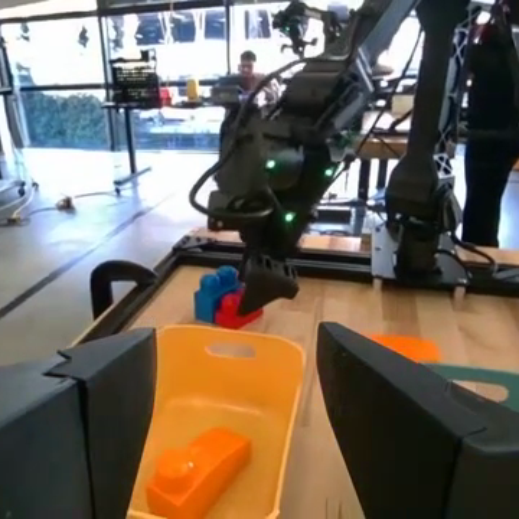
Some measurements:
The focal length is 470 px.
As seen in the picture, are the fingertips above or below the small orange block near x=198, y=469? The fingertips appear above the small orange block near x=198, y=469 in the picture.
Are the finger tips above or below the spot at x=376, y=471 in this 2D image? In the 2D image, the finger tips are above the spot at x=376, y=471.
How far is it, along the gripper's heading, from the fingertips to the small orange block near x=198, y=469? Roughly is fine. 17 centimetres along the approach axis.
